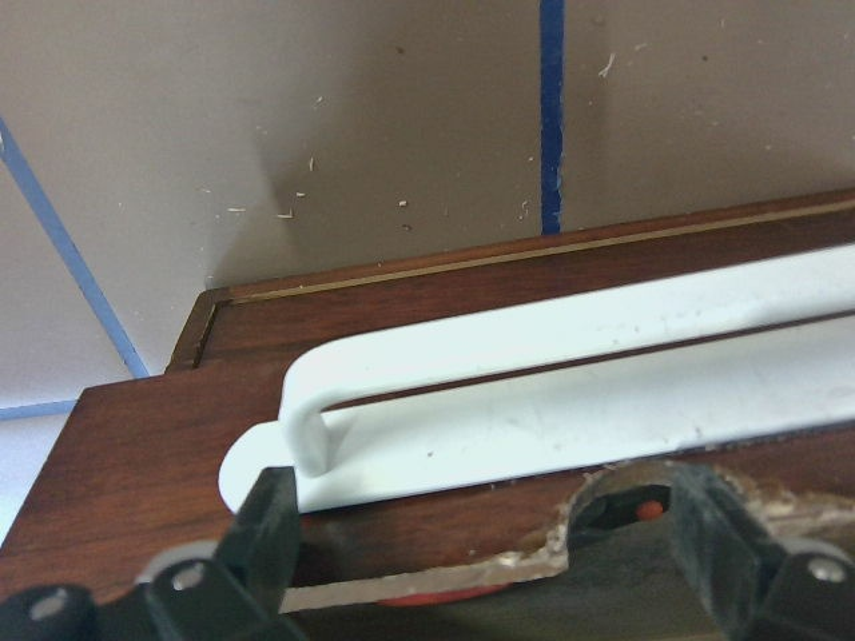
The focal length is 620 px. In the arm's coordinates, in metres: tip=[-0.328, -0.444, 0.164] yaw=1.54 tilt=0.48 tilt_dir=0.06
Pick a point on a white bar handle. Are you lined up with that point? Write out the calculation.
White bar handle: pixel (806, 286)
Going straight down, the gripper lands at: (450, 172)
Error right in the picture ≈ 0.090 m
Error up in the picture ≈ 0.029 m (as if seen from straight overhead; perspective puts the point's pixel below the landing spot)
Picture right, in the arm's axes = (cos(yaw), sin(yaw)) = (cos(1.54), sin(1.54)) = (0.031, 1.000)
Picture up, in the arm's axes = (-sin(yaw), cos(yaw)) = (-1.000, 0.031)
Move = error right · picture right + error up · picture up = 0.090 · (0.031, 1.000) + 0.029 · (-1.000, 0.031) = (-0.026, 0.091) m
Goal = tip + move = (-0.328, -0.444) + (-0.026, 0.091) = (-0.354, -0.353) m
Length of the move = √((-0.026)² + 0.091²) = 0.095 m
Lined up (within 0.02 m)? 0.095 ≥ 0.02, so no
